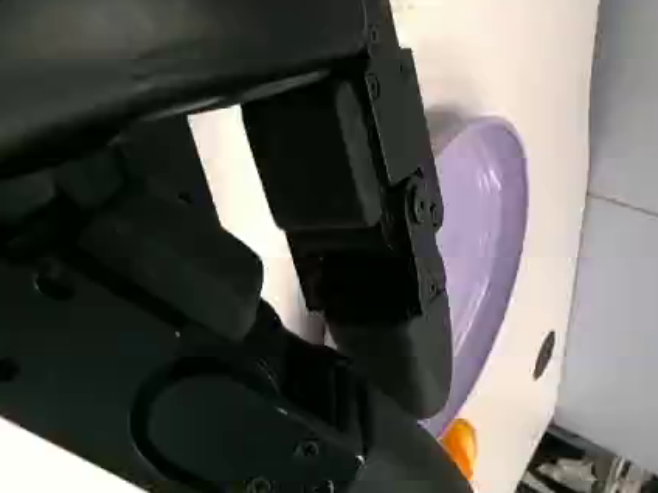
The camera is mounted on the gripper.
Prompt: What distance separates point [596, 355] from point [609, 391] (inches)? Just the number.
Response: 2.0

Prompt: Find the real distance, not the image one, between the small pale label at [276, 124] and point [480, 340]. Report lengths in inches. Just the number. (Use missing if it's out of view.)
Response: missing

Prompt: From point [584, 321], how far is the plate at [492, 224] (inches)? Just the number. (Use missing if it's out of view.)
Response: 14.3

